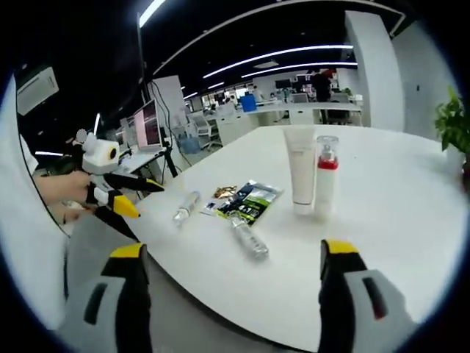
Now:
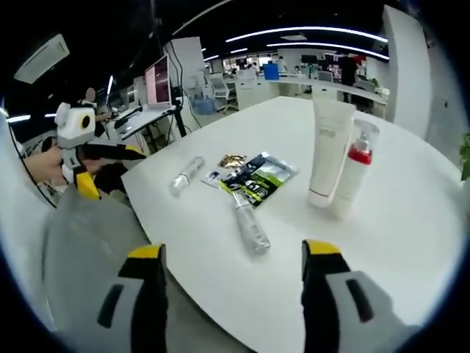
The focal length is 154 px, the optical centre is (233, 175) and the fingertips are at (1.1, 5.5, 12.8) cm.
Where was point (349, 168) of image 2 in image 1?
[320, 176]
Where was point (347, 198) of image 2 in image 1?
[325, 201]
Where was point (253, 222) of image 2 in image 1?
[250, 236]
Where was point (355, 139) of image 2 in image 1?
[321, 152]
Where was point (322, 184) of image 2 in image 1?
[302, 195]
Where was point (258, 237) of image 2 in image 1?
[256, 245]
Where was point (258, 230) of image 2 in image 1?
[256, 240]
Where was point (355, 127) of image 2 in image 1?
[318, 143]
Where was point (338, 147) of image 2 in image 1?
[309, 162]
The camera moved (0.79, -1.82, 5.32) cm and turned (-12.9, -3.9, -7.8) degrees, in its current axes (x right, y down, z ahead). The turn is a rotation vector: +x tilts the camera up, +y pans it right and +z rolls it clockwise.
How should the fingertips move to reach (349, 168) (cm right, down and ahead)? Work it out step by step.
Same point in image 1: (320, 176)
Lens distortion: too large to triangulate
Depth by eye ≈ 17.1 cm
Right of the camera ≈ 16.1 cm
Down from the camera ≈ -1.0 cm
Offset = (right, down, depth) - fingertips = (16.1, -1.0, 17.1) - (1.1, 5.5, 12.8) = (15.0, -6.5, 4.3) cm
Between the fingers? no
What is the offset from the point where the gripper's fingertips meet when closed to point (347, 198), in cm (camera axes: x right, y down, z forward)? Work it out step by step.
Same point in image 1: (325, 201)
Lens distortion: too large to triangulate
Depth by eye ≈ 19.1 cm
Right of the camera ≈ 17.8 cm
Down from the camera ≈ 3.6 cm
Offset = (right, down, depth) - fingertips = (17.8, 3.6, 19.1) - (1.1, 5.5, 12.8) = (16.7, -1.9, 6.3) cm
Between the fingers? no
